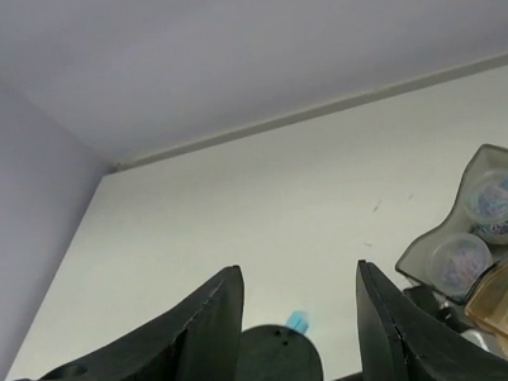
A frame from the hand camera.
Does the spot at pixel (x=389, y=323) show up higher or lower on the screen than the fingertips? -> Lower.
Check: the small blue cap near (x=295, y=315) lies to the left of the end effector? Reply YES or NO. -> YES
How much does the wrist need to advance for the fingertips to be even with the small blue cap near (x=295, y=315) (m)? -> About 0.196 m.
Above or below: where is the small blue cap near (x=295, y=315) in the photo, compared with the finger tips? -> Below.
